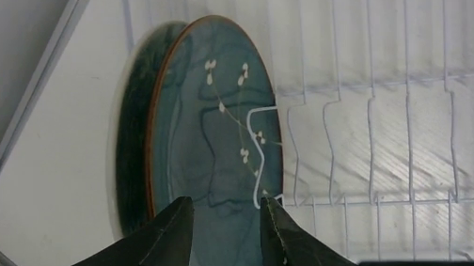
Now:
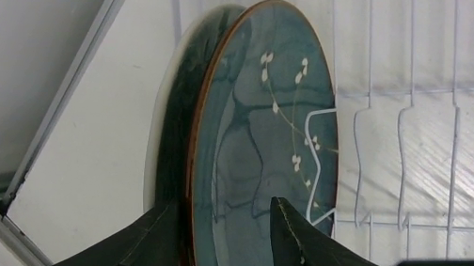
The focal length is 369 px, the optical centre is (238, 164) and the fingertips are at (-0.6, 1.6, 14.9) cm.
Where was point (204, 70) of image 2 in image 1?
[154, 77]
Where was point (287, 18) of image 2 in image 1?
[225, 31]
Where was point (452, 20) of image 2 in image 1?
[368, 26]
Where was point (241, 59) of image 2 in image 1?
[182, 66]
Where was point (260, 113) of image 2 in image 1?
[209, 112]
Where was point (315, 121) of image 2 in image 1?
[257, 118]
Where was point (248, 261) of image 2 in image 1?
[208, 242]
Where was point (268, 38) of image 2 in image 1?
[209, 47]
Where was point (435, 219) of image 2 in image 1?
[368, 197]
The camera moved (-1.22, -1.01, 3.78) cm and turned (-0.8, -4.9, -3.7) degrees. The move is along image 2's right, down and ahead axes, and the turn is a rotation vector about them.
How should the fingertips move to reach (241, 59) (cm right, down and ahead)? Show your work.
Same point in image 1: (182, 66)
Lens distortion: small
Without the rotation = (182, 66) rotated by (0.8, 4.9, 3.7) degrees = (220, 59)
Shift in x = 220 - 241 = -21 px
Pixels from centre = 220 - 238 = -18 px
Depth = (focal length * move right - pixels from centre * move ahead) / shift = (369 * (-1.22) - (-18) * 3.78) / (-21) = (-450.18 - (-68.04)) / (-21) = -382.14 / (-21) = 18.2 cm
Right of the camera = (x - centre x) * depth / focal length = (241 - 238) * 18.2 / 369 = 0.1 cm
Down from the camera = (y - centre y) * depth / focal length = (59 - 164) * 18.2 / 369 = -5.2 cm
From the fingertips = (right, down, depth) - fingertips = (0.1, -5.2, 18.2) - (-0.6, 1.6, 14.9) = (0.7, -6.8, 3.3) cm
Between the fingers? no
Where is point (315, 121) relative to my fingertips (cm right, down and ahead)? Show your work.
Same point in image 1: (257, 118)
Lens distortion: small
Without the rotation = (257, 118) rotated by (0.8, 4.9, 3.7) degrees = (292, 115)
Shift in x = 292 - 315 = -23 px
Pixels from centre = 292 - 238 = 54 px
Depth = (focal length * move right - pixels from centre * move ahead) / shift = (369 * (-1.22) - 54 * 3.78) / (-23) = (-450.18 - 204.12) / (-23) = -654.3 / (-23) = 28.4 cm
Right of the camera = (x - centre x) * depth / focal length = (315 - 238) * 28.4 / 369 = 5.9 cm
Down from the camera = (y - centre y) * depth / focal length = (121 - 164) * 28.4 / 369 = -3.3 cm
From the fingertips = (right, down, depth) - fingertips = (5.9, -3.3, 28.4) - (-0.6, 1.6, 14.9) = (6.5, -4.9, 13.5) cm
Between the fingers? no
